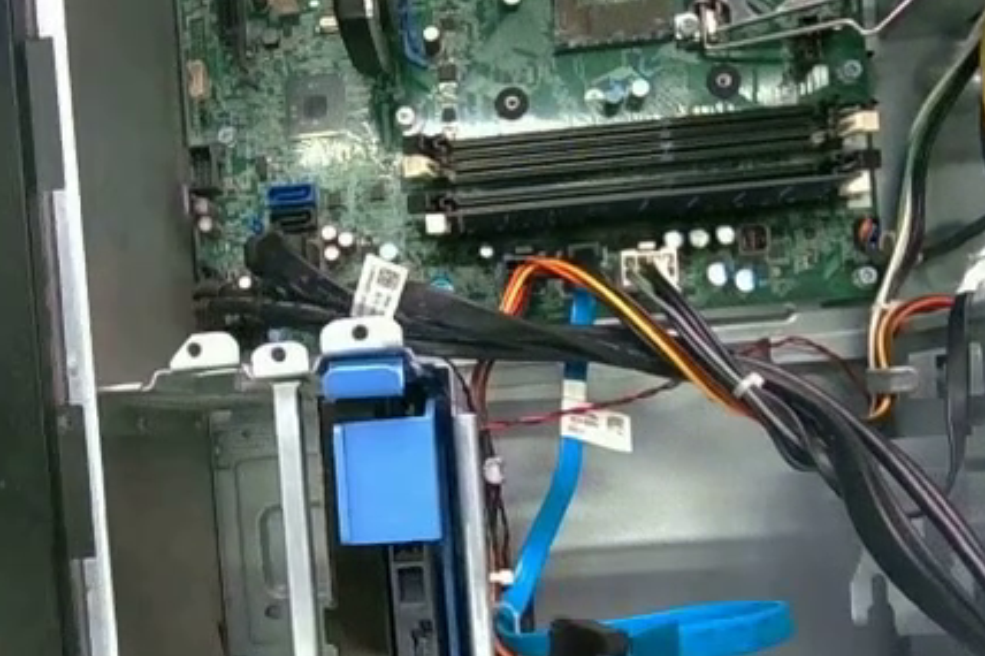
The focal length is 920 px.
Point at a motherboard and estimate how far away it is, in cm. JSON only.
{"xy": [597, 44], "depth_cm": 32.4}
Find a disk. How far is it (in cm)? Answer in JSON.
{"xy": [385, 486], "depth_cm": 19.4}
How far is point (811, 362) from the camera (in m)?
0.327
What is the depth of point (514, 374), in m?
0.348
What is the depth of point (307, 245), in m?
0.328
